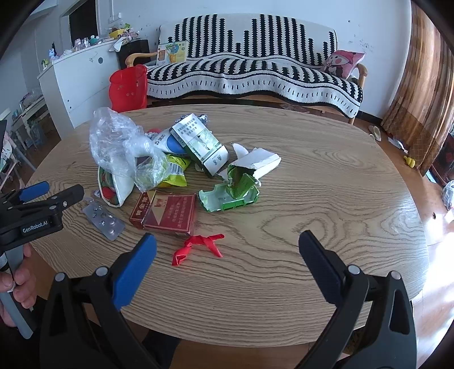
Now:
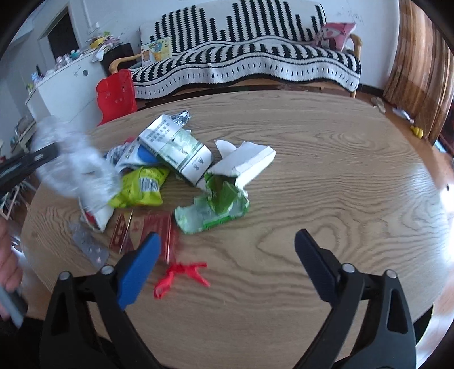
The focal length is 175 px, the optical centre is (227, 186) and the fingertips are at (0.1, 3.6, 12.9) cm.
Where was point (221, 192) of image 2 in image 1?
[240, 181]
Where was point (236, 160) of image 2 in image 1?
[253, 159]
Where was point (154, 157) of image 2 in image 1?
[181, 147]
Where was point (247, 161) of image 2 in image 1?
[261, 161]
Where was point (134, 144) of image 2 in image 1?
[163, 133]
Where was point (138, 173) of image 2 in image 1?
[167, 158]
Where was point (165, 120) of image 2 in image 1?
[193, 118]
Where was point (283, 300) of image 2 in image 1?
[283, 273]
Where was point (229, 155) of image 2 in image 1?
[246, 156]
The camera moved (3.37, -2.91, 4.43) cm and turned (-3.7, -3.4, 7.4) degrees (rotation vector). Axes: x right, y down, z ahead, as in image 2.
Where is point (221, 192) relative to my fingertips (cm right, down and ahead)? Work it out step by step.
Same point in image 1: (240, 181)
Lens distortion: small
Without the rotation = (240, 181) rotated by (3.7, 3.4, -7.4) degrees = (249, 167)
Shift in x = 249 - 221 = 28 px
Pixels from centre = 249 - 227 = 22 px
Depth = (focal length * move right - pixels from centre * move ahead) / shift = (175 * 3.37 - 22 * 4.43) / 28 = (589.75 - 97.46) / 28 = 492.29 / 28 = 17.6 cm
Right of the camera = (x - centre x) * depth / focal length = (221 - 227) * 17.6 / 175 = -0.6 cm
Down from the camera = (y - centre y) * depth / focal length = (192 - 186) * 17.6 / 175 = 0.6 cm
Offset = (right, down, depth) - fingertips = (-0.6, 0.6, 17.6) - (0.1, 3.6, 12.9) = (-0.7, -3.0, 4.7) cm
Between the fingers? no
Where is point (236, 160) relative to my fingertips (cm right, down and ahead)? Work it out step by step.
Same point in image 1: (253, 159)
Lens distortion: small
Without the rotation = (253, 159) rotated by (3.7, 3.4, -7.4) degrees = (260, 143)
Shift in x = 260 - 236 = 24 px
Pixels from centre = 260 - 227 = 33 px
Depth = (focal length * move right - pixels from centre * move ahead) / shift = (175 * 3.37 - 33 * 4.43) / 24 = (589.75 - 146.19) / 24 = 443.56 / 24 = 18.5 cm
Right of the camera = (x - centre x) * depth / focal length = (236 - 227) * 18.5 / 175 = 1.0 cm
Down from the camera = (y - centre y) * depth / focal length = (160 - 186) * 18.5 / 175 = -2.7 cm
Offset = (right, down, depth) - fingertips = (1.0, -2.7, 18.5) - (0.1, 3.6, 12.9) = (0.9, -6.3, 5.6) cm
Between the fingers? no
